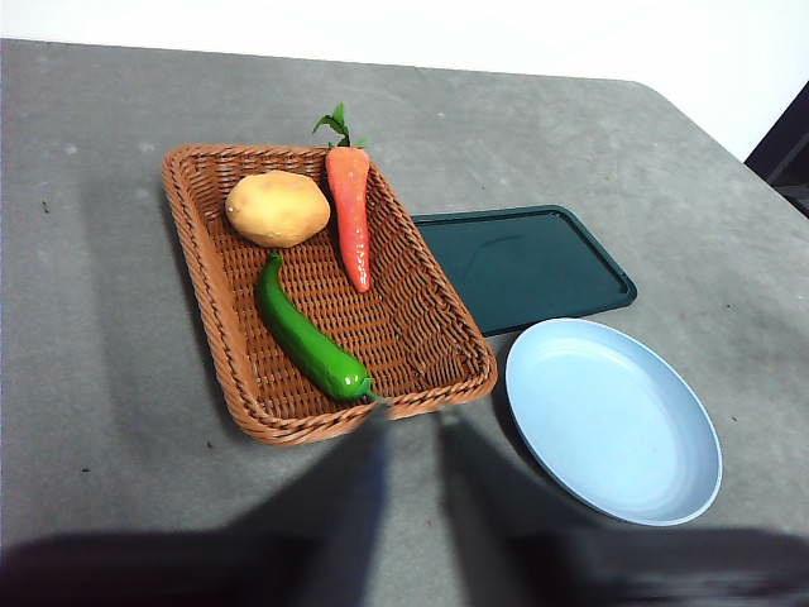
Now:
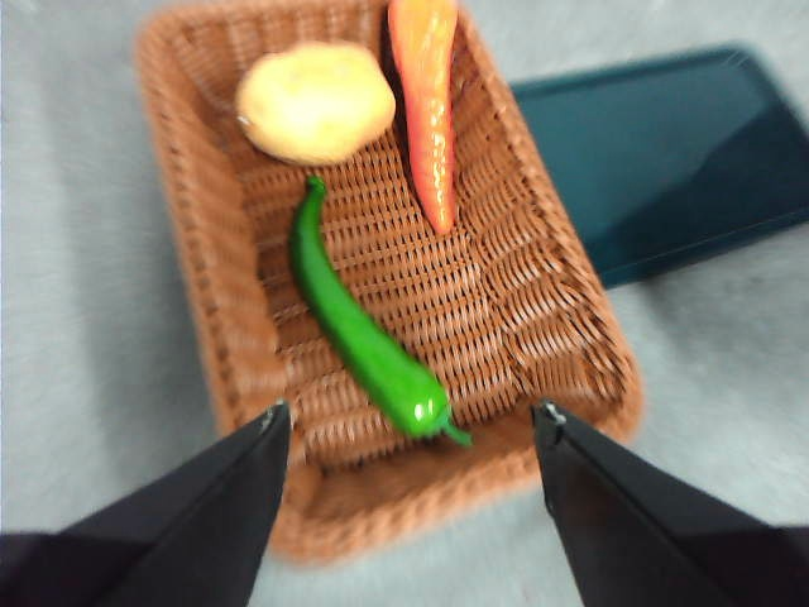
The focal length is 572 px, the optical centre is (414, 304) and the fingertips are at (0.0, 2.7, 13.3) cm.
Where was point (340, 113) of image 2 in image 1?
[295, 208]
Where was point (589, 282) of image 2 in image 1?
[459, 306]
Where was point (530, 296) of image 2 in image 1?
[423, 324]
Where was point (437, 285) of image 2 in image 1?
[360, 323]
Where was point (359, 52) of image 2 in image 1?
[307, 178]
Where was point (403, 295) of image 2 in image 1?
[335, 327]
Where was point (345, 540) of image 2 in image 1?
[298, 430]
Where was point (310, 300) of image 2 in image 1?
[271, 322]
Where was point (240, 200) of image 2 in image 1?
[222, 265]
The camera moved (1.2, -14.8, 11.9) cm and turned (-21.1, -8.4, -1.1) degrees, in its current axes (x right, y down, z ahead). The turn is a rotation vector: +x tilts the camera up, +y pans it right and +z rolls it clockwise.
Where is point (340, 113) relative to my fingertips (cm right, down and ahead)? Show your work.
Match in image 1: (295, 208)
Lens distortion: small
Corrected for the turn = (295, 208) rotated by (21.1, 8.4, 1.1) degrees = (375, -32)
Shift in y = -32 - 113 = -145 px
Pixels from centre = -32 - 304 = -336 px
Depth = (focal length × move down - pixels from centre × move ahead) / shift = (572 × (-14.8) - (-336) × 11.9) / (-145) = (-8465.6 - (-3998.4)) / (-145) = -4467.2 / (-145) = 30.8 cm
Right of the camera = (x - centre x) × depth / focal length = (340 - 414) × 30.8 / 572 = -4.0 cm
Down from the camera = (y - centre y) × depth / focal length = (113 - 304) × 30.8 / 572 = -10.3 cm
From the fingertips = (right, down, depth) - fingertips = (-4.0, -10.3, 30.8) - (0.0, 2.7, 13.3) = (-4.0, -13.0, 17.5) cm
Between the fingers? no
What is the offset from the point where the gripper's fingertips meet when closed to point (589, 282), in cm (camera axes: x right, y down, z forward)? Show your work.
Match in image 1: (459, 306)
Lens distortion: small
Corrected for the turn = (459, 306) rotated by (21.1, 8.4, 1.1) degrees = (554, 84)
Shift in y = 84 - 282 = -198 px
Pixels from centre = 84 - 304 = -220 px
Depth = (focal length × move down - pixels from centre × move ahead) / shift = (572 × (-14.8) - (-220) × 11.9) / (-198) = (-8465.6 - (-2618)) / (-198) = -5847.6 / (-198) = 29.5 cm
Right of the camera = (x - centre x) × depth / focal length = (589 - 414) × 29.5 / 572 = 9.0 cm
Down from the camera = (y - centre y) × depth / focal length = (282 - 304) × 29.5 / 572 = -1.1 cm
From the fingertips = (right, down, depth) - fingertips = (9.0, -1.1, 29.5) - (0.0, 2.7, 13.3) = (9.0, -3.8, 16.2) cm
Between the fingers? no
